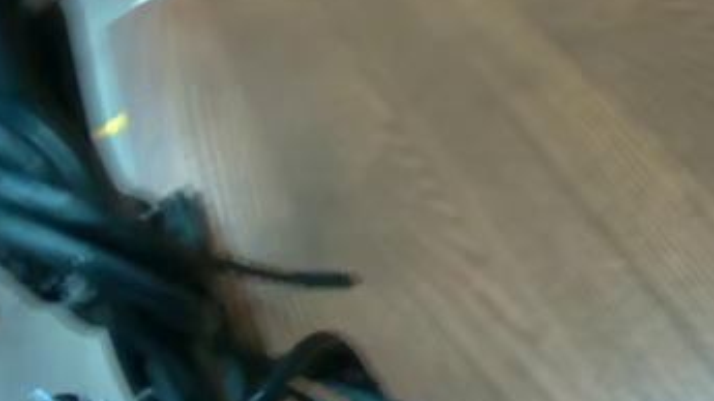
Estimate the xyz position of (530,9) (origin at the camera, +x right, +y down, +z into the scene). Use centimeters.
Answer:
(17.3, -19.0, 64.7)

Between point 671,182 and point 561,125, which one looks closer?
point 671,182

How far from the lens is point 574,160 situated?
1.733 ft

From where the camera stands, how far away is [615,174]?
505 mm

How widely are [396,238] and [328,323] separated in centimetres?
8.8

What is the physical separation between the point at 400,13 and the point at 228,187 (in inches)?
10.21

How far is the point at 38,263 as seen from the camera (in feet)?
0.39

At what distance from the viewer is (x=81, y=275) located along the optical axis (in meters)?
0.12

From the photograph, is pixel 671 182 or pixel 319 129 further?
pixel 319 129

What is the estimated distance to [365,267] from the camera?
0.56 metres

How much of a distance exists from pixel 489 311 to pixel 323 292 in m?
0.14

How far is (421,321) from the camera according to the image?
1.662 ft

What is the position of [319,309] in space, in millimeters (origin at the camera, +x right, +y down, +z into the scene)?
(-28, 87, 551)

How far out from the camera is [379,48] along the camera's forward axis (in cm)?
70.6

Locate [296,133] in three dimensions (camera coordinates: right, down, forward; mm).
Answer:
(-57, -67, 681)

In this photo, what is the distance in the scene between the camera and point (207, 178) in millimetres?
699

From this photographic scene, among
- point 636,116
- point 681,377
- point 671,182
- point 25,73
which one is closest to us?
point 25,73

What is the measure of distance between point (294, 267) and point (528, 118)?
0.783 ft

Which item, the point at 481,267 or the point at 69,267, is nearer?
the point at 69,267

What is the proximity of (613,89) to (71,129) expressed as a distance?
0.51 metres

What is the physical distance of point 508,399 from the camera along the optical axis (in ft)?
1.47

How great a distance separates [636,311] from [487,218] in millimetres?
140

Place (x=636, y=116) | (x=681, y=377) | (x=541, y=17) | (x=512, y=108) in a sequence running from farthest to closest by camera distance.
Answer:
(x=541, y=17) → (x=512, y=108) → (x=636, y=116) → (x=681, y=377)
